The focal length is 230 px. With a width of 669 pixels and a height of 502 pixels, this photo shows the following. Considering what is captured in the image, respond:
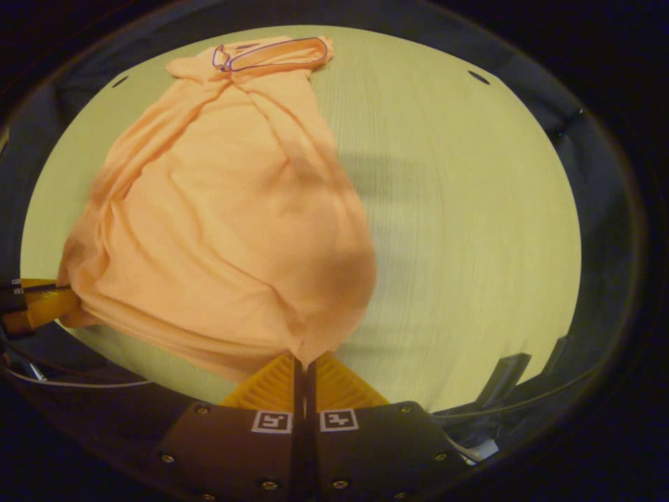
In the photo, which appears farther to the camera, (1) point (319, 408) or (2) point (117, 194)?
(2) point (117, 194)

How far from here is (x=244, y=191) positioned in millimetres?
148

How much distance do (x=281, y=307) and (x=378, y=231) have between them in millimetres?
91

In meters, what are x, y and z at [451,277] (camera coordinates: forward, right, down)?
(0.158, 0.093, 0.023)

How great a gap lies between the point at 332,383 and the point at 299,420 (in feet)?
0.12

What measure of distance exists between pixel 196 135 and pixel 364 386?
0.836 feet

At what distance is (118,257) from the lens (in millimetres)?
127

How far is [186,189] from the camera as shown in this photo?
14.4cm

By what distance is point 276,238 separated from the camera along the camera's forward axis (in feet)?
0.48

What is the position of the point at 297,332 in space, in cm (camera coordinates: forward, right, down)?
(13.9, -2.4, 6.2)

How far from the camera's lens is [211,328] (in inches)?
5.26

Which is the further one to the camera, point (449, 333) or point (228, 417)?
point (449, 333)

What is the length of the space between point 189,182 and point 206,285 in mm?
97

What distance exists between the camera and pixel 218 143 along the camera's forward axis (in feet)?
0.50

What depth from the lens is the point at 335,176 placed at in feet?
0.51

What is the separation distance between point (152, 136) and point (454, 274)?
31.4 cm

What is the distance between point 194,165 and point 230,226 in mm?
76

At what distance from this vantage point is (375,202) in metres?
0.16

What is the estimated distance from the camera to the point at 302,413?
0.07 meters

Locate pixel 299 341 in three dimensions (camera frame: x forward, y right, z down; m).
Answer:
(0.137, -0.022, 0.069)
